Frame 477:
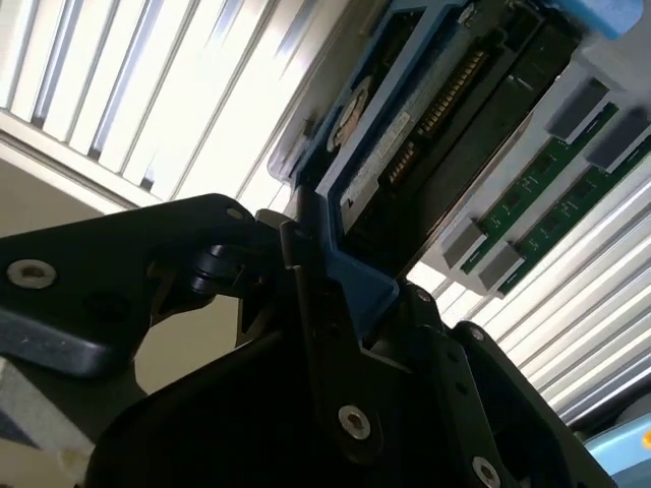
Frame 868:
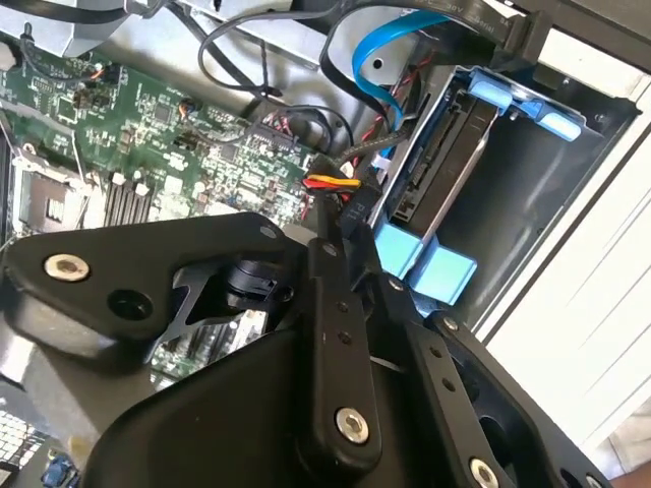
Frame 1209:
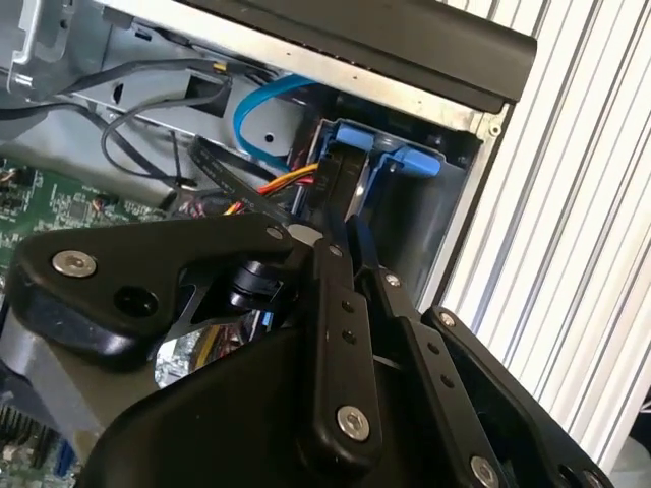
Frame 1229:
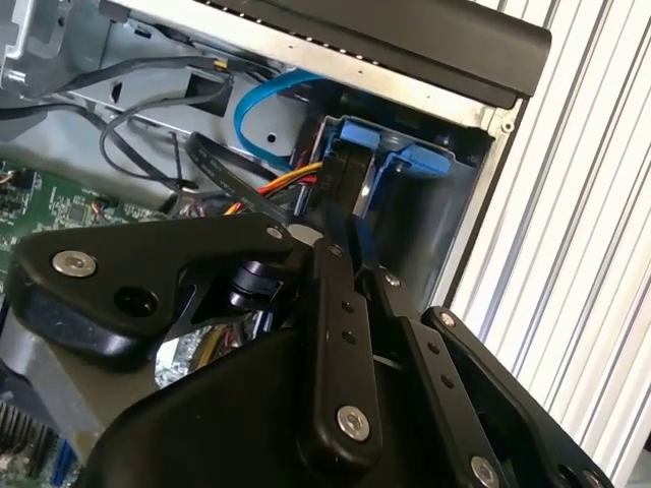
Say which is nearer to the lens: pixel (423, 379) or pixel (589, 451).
pixel (423, 379)
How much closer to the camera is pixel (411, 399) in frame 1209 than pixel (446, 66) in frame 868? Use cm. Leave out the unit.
9.8
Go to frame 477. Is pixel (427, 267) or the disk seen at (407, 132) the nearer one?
disk seen at (407, 132)
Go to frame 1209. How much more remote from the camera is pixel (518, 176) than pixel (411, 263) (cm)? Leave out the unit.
12.3
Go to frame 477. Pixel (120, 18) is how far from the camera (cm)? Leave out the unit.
24.5
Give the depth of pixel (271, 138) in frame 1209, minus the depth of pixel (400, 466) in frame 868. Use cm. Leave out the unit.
17.0
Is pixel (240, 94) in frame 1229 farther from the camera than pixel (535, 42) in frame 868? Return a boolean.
True
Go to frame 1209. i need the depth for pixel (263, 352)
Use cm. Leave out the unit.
8.0
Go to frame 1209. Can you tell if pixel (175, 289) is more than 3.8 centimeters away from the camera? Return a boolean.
True
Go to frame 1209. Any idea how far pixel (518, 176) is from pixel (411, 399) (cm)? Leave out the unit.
31.8
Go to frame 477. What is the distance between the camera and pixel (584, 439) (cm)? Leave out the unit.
39.1
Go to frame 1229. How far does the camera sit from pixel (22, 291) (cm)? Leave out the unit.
6.4
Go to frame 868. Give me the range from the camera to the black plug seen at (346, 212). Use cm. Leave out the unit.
14.8
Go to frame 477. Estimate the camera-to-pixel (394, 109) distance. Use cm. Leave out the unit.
13.8
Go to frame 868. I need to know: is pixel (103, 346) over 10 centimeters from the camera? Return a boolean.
False
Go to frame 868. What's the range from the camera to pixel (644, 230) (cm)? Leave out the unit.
34.0
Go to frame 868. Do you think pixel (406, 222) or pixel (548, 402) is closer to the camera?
pixel (406, 222)
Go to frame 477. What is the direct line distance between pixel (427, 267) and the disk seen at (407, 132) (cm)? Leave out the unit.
21.5
